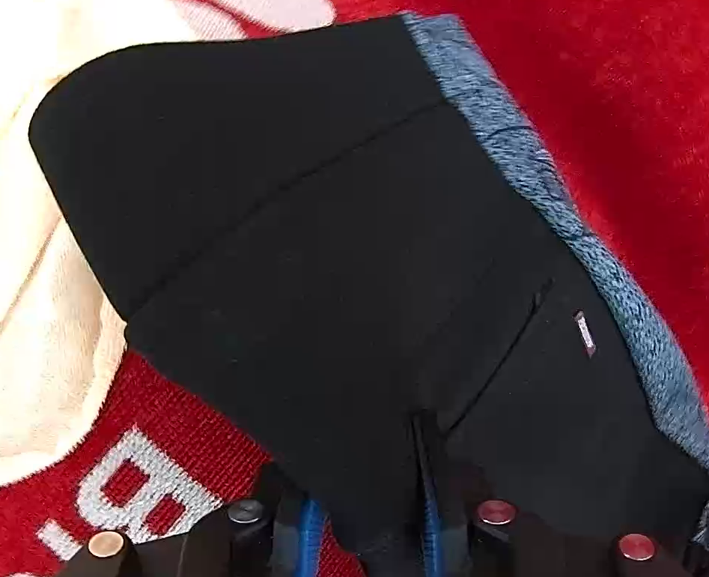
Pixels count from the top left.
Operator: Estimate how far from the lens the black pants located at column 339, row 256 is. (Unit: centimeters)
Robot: 13 centimeters
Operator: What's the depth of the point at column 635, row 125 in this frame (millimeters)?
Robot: 211 millimeters
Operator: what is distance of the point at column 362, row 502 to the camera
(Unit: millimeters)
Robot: 97 millimeters
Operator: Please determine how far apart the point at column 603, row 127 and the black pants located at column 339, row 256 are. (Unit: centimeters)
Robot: 19 centimeters
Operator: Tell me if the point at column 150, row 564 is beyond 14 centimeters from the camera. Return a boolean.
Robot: false
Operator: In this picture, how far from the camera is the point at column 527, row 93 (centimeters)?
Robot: 24 centimeters
